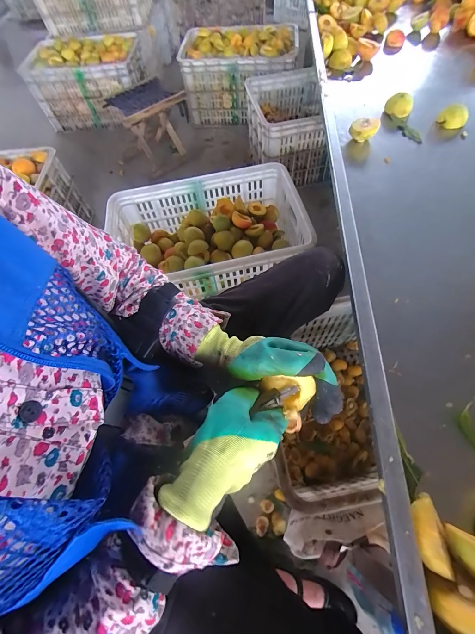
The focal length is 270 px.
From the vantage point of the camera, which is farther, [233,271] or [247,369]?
[233,271]

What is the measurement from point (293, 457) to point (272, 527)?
15.1cm

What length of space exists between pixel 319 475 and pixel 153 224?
0.863 m

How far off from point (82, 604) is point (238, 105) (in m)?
1.653

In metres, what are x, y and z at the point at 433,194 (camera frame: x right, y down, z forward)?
(0.372, -0.233, 0.519)

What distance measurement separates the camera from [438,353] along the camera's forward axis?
395 mm

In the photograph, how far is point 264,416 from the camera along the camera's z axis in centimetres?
27.7

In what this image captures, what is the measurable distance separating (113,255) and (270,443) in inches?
10.71

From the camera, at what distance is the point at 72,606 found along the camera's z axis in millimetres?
197

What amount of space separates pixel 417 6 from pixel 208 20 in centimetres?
125.0

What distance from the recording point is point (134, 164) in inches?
60.84

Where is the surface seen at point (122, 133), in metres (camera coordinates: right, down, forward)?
(-0.610, -0.977, 1.454)

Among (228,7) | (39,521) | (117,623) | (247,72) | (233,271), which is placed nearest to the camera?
(39,521)

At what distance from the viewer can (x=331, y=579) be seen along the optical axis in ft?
1.891

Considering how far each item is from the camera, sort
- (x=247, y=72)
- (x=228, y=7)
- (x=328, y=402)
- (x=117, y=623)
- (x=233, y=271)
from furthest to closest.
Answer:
(x=228, y=7) → (x=247, y=72) → (x=233, y=271) → (x=328, y=402) → (x=117, y=623)

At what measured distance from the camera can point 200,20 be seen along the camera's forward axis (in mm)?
1613

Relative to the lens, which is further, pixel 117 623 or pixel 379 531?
pixel 379 531

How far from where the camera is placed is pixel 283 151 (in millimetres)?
1062

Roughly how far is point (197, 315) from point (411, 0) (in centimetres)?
151.9

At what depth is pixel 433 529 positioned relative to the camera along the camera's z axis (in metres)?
0.267

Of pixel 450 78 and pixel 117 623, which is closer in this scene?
pixel 117 623

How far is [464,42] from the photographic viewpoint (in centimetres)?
85.7

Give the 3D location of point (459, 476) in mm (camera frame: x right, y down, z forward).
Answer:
(288, 206, 354)
